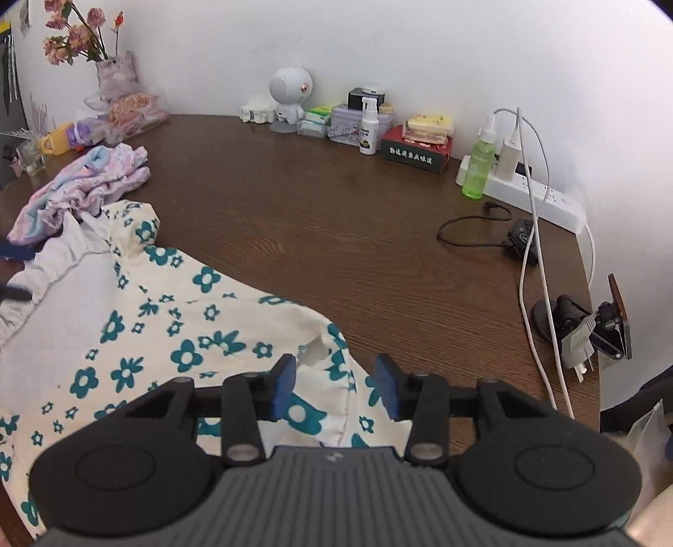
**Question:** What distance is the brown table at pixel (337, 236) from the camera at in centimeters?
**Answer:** The range from the camera to the brown table at pixel (337, 236) is 33.3 cm.

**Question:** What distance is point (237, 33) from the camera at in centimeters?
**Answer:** The estimated depth of point (237, 33) from the camera is 50.6 cm.

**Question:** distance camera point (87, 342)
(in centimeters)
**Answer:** The range from the camera to point (87, 342) is 21.9 cm.

